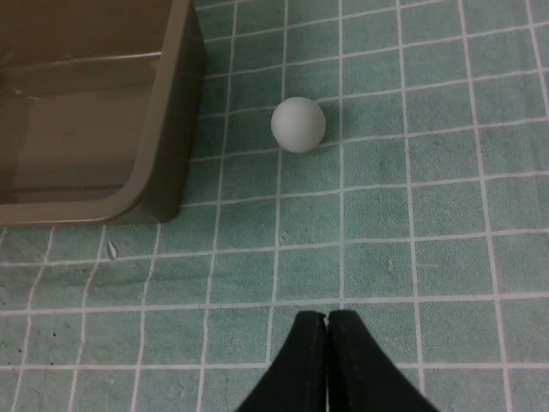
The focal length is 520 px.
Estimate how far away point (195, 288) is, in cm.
38.3
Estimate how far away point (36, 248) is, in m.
0.440
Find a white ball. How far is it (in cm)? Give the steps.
Pixel: (298, 118)
Endpoints: (298, 97), (298, 152)
Apparent size = 152 − 97 = 55 px
Physical size ≈ 4.0 cm
Distance = focal length × physical size ÷ apparent size = 520 × 4.0 ÷ 55 = 37.8 cm
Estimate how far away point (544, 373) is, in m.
0.302
